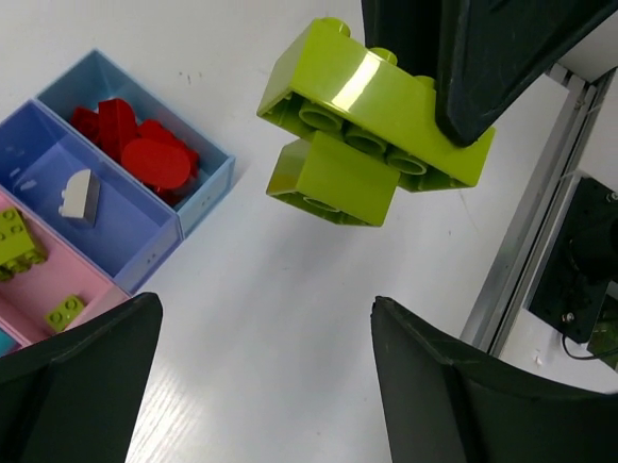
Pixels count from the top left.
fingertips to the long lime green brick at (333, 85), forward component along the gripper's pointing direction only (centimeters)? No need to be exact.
Something like 2 centimeters.
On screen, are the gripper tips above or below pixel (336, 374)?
In the picture, the gripper tips are above pixel (336, 374).
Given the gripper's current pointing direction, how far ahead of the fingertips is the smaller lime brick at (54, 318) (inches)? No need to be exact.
4 inches forward.
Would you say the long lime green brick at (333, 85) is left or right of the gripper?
I'm going with right.
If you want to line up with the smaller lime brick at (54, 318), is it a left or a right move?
Left, judging by the image.
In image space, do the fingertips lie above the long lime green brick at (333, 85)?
No.
